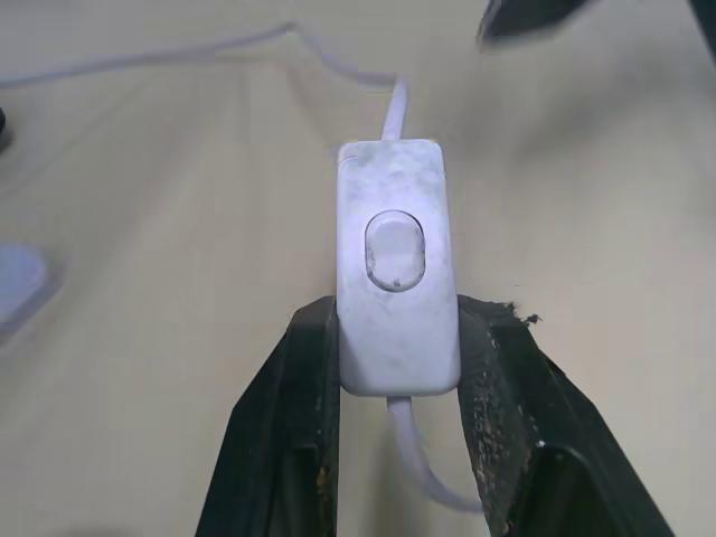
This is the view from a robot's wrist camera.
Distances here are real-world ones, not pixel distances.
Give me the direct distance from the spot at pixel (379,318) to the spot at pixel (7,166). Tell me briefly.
Estimated: 277 millimetres.
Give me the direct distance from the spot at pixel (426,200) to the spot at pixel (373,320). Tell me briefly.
Estimated: 28 millimetres.
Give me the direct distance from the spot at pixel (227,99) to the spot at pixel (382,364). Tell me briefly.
Estimated: 260 millimetres.
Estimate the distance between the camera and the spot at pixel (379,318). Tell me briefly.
About 87 millimetres from the camera.
